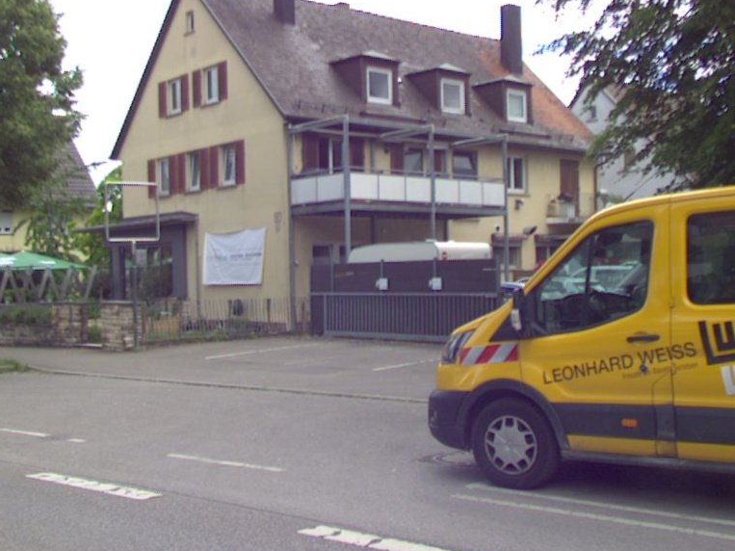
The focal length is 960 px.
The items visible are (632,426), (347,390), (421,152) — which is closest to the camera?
(632,426)

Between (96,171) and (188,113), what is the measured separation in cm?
1684

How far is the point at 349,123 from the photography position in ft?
87.8

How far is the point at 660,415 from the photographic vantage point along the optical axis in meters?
6.68

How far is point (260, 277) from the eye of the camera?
2938 cm

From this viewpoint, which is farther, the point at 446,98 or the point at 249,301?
the point at 446,98

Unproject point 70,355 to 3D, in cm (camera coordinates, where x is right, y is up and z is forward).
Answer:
(-707, -187, 2243)

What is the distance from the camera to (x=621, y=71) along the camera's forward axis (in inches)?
611

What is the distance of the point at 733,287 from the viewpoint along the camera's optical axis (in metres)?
6.73

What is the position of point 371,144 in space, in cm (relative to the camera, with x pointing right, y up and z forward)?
(10, 410, 3102)

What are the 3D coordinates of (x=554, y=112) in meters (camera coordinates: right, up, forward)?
(7.55, 6.46, 39.86)

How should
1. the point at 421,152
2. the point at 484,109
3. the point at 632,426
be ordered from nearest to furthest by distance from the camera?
the point at 632,426 → the point at 421,152 → the point at 484,109

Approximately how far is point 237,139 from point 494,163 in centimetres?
992

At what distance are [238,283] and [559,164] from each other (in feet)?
46.9

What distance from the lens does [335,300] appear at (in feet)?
81.8

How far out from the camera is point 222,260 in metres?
31.0

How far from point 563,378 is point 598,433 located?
45 cm

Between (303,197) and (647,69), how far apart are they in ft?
46.9

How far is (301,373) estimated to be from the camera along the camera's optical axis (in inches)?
694

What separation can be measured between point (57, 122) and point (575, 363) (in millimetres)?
15268

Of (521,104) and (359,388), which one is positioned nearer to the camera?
(359,388)

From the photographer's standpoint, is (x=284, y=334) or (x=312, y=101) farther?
(x=312, y=101)

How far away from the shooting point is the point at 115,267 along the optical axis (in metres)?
36.2
